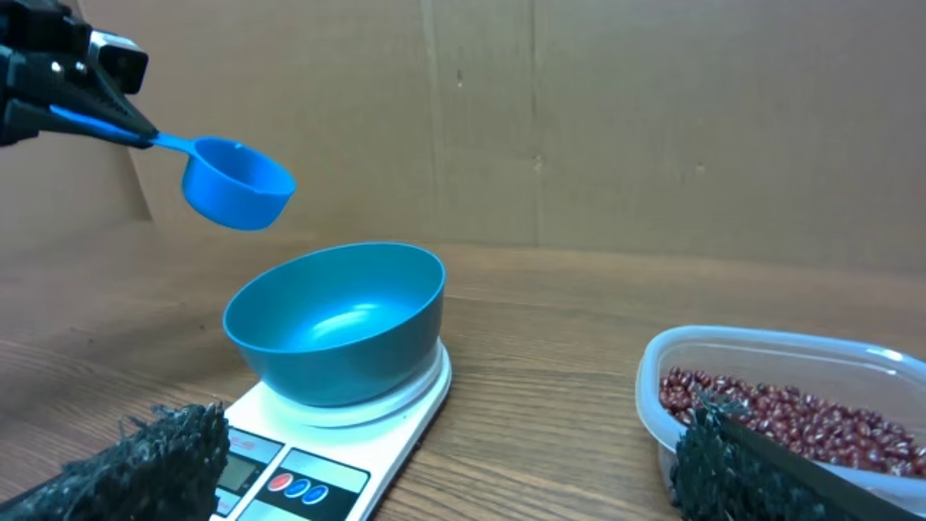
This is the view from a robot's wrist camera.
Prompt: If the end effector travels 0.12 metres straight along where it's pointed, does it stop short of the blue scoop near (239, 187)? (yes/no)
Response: yes

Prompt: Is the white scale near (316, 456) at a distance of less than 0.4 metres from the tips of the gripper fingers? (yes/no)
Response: yes

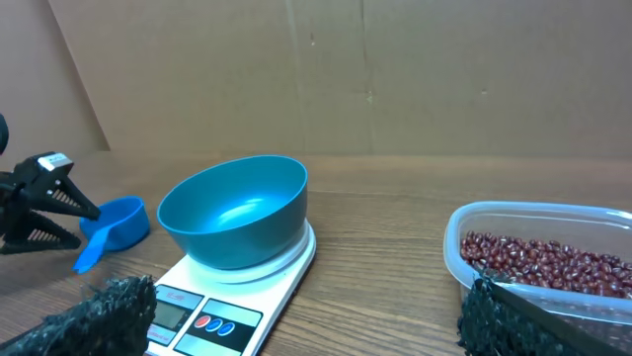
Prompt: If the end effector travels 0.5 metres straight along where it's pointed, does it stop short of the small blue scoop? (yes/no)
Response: no

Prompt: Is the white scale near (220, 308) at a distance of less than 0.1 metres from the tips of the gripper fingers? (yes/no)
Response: no

